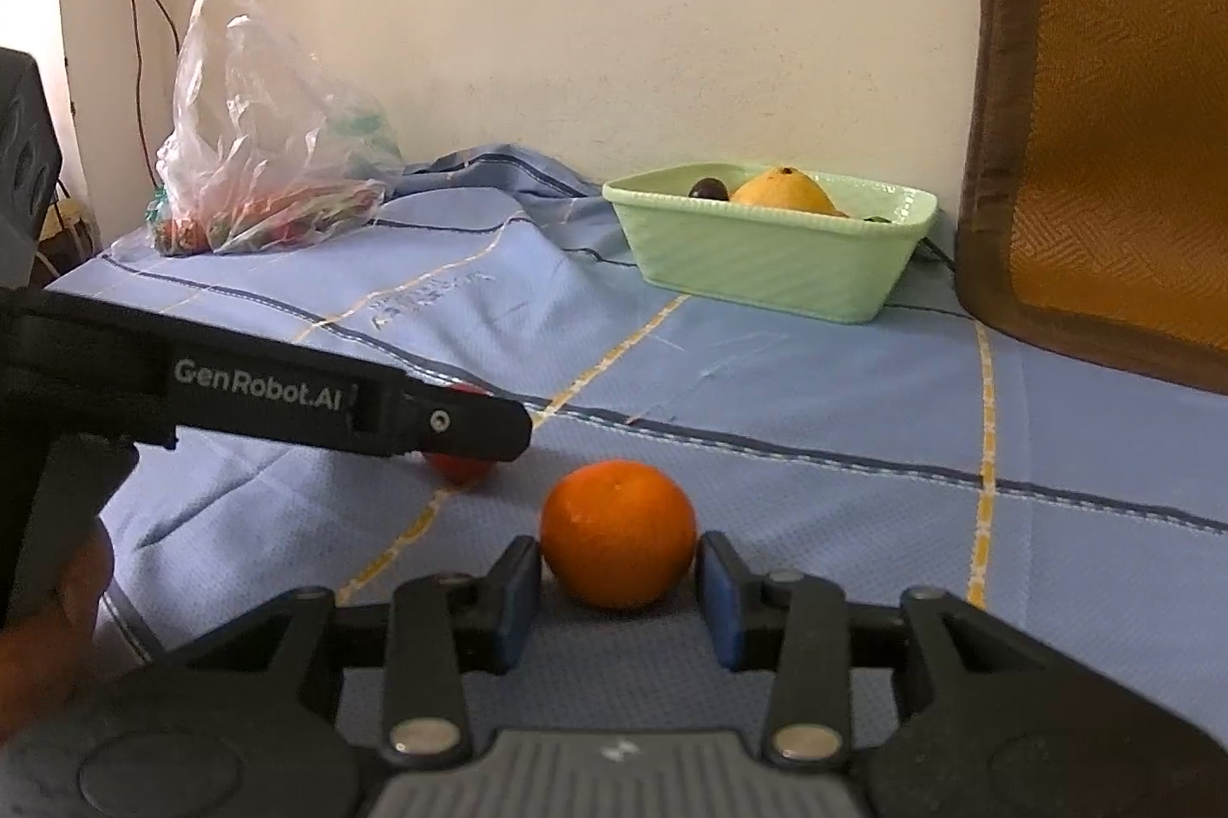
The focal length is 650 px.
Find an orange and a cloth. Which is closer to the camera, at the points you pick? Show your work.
Orange: pixel (619, 532), depth ≈ 13.0 cm
Cloth: pixel (805, 397), depth ≈ 24.0 cm
Depths: 13.0 < 24.0
Closer: orange
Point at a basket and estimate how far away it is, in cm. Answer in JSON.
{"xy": [762, 258], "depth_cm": 30.0}
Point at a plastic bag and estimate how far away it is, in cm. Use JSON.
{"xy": [259, 137], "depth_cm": 44.5}
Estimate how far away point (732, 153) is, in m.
0.44
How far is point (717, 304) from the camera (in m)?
0.32
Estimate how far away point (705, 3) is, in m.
0.39
